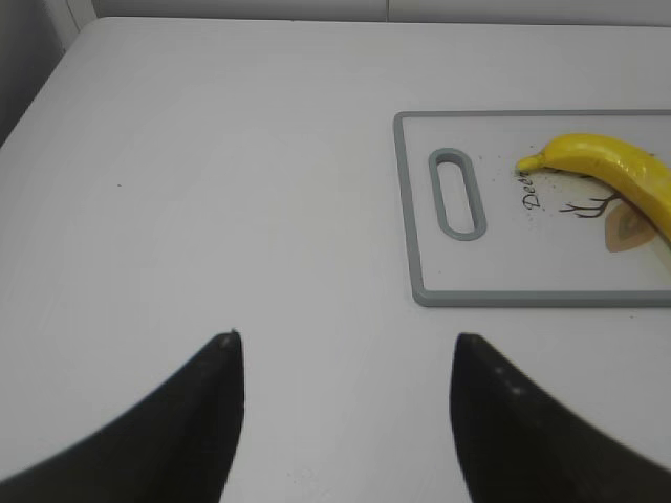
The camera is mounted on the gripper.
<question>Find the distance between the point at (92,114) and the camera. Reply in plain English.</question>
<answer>Roughly 53.4 centimetres.</answer>
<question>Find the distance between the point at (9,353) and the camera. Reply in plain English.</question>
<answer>Roughly 36.7 centimetres.</answer>
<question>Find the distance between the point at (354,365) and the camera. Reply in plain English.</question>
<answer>Roughly 36.0 centimetres.</answer>
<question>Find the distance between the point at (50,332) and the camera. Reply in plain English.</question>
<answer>Roughly 37.7 centimetres.</answer>
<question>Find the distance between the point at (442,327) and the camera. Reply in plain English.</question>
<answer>Roughly 37.8 centimetres.</answer>
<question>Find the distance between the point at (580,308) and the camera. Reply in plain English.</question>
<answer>Roughly 38.9 centimetres.</answer>
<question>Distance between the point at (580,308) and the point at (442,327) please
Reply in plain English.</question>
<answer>I'd say 10.6 centimetres.</answer>
